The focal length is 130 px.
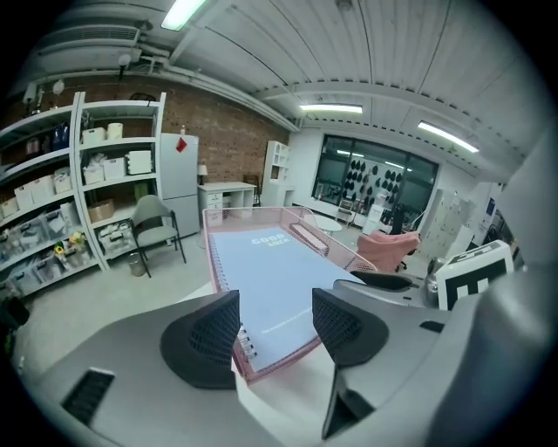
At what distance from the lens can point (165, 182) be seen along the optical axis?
4.521ft

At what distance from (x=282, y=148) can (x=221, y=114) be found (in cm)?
191.9

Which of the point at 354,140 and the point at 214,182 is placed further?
the point at 354,140

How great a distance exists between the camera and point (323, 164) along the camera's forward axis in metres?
3.843

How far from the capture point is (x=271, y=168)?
348.7cm

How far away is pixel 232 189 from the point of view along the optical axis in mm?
2378

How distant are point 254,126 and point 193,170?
207.1 centimetres

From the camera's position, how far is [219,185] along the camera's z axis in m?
2.423

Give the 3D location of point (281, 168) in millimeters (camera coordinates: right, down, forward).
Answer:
(137, -1805, 3991)

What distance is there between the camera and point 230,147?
2548mm

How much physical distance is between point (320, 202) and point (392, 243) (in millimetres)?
2964

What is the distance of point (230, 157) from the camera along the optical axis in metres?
2.650

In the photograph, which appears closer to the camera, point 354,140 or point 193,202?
point 193,202

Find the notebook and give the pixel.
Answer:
(269,271)

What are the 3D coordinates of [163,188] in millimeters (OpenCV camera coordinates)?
(-1477, -494, 1382)

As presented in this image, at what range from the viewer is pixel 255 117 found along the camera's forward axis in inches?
105.30

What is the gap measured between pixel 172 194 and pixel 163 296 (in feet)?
4.224
